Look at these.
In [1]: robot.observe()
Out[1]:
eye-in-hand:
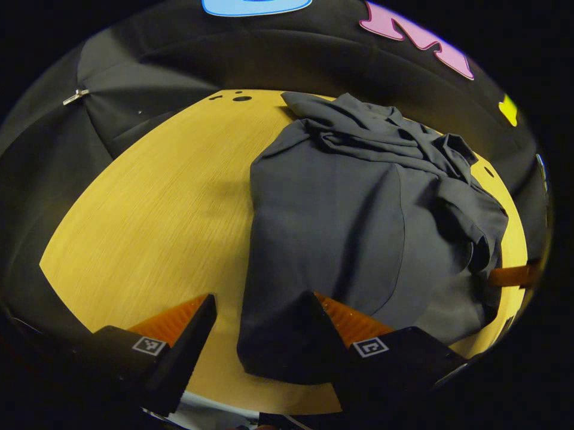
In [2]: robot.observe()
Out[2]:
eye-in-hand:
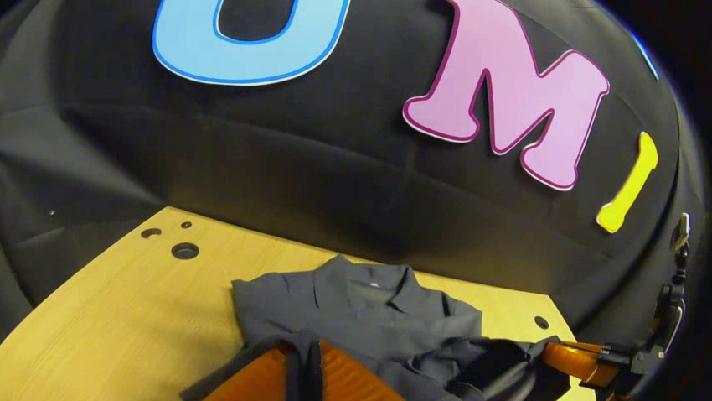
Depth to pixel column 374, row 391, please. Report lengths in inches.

around 3 inches

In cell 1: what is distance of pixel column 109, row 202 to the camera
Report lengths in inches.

around 8 inches

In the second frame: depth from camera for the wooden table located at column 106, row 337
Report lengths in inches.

around 7 inches

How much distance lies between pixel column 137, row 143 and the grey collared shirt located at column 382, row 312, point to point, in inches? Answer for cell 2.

around 23 inches

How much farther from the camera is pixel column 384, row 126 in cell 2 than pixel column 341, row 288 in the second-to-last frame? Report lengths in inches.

9 inches

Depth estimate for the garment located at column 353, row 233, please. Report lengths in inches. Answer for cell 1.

around 7 inches

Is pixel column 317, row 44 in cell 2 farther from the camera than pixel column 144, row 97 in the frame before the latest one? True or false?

false

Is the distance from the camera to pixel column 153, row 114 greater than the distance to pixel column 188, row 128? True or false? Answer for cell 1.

true

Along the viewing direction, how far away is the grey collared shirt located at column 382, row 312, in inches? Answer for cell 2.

around 17 inches

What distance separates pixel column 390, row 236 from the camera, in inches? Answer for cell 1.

around 7 inches

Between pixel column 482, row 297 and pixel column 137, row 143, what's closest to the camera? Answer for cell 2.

pixel column 137, row 143

